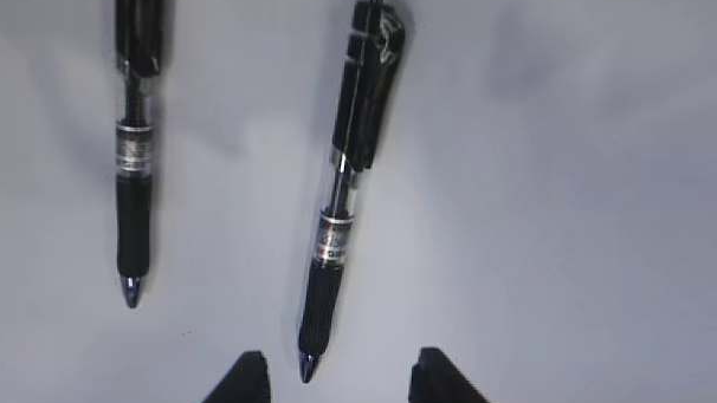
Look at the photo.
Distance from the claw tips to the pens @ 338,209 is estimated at 7.7 centimeters.
